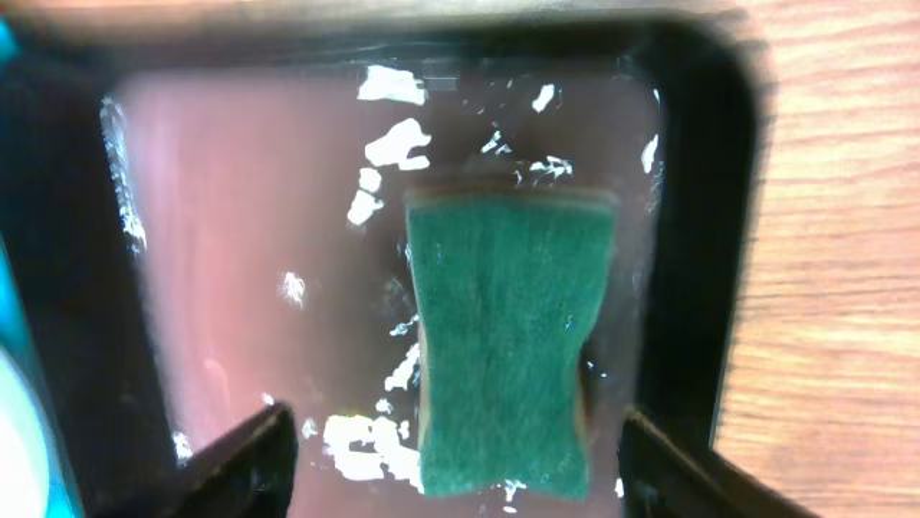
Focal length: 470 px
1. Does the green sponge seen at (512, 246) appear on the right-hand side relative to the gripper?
Yes.
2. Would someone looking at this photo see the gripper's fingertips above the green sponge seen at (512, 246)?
No.
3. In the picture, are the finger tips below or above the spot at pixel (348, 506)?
Above.
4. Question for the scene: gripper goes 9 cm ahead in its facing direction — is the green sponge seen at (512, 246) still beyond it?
No.
